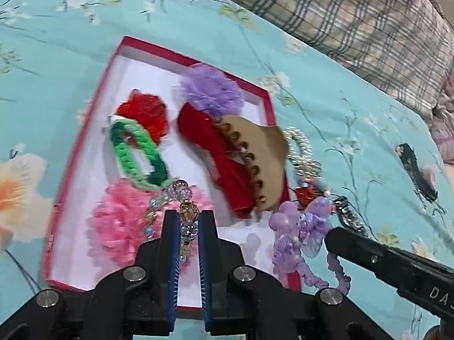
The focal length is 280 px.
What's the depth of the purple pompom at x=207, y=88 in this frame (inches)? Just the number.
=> 12.9
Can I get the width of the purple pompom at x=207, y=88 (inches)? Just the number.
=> 3.1
